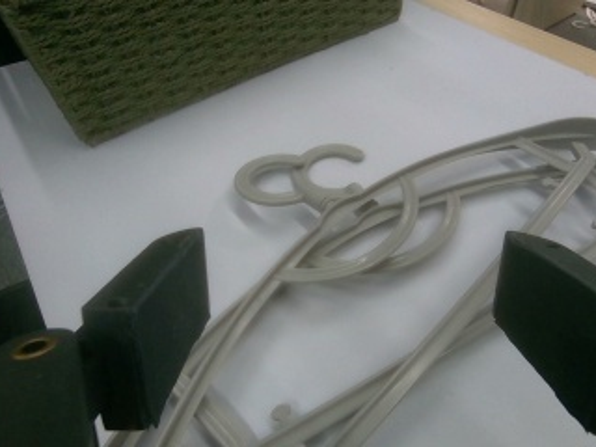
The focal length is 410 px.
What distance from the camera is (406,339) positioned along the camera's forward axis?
226mm

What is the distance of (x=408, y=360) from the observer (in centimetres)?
20.4

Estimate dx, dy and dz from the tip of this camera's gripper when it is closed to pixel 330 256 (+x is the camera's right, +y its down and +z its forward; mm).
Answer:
(8, 15, 153)

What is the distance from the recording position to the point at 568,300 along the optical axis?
0.243 feet

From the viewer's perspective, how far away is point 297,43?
413mm

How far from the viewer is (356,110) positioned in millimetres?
366

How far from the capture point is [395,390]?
0.20 metres

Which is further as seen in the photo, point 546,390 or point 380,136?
point 380,136

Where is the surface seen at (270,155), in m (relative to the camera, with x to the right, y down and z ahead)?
(-0.021, -0.054, 0.323)

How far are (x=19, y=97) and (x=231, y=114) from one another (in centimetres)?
21.5

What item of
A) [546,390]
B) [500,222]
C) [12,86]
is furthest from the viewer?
[12,86]

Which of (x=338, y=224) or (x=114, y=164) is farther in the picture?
(x=114, y=164)

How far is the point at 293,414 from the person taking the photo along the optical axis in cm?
20.5

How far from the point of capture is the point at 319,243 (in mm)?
266

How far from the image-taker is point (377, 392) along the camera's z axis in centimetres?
20.2

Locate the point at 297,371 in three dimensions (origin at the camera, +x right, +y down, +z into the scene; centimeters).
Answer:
(0.0, 8.0, 21.9)

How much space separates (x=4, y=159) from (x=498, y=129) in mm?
418

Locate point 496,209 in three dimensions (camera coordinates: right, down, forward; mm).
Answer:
(141, -10, 282)

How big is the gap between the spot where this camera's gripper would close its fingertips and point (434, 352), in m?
0.12

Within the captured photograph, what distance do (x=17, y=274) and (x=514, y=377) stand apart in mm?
1247

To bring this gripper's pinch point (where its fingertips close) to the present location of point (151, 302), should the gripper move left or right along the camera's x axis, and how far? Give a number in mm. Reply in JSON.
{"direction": "left", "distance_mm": 39}

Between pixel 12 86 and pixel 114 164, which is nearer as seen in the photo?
pixel 114 164

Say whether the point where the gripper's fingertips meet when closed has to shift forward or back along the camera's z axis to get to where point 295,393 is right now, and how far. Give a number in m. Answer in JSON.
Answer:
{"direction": "forward", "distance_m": 0.100}

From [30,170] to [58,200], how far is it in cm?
5.0

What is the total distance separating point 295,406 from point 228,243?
0.12 metres

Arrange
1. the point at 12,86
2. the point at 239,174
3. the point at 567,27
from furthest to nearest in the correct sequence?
the point at 567,27, the point at 12,86, the point at 239,174
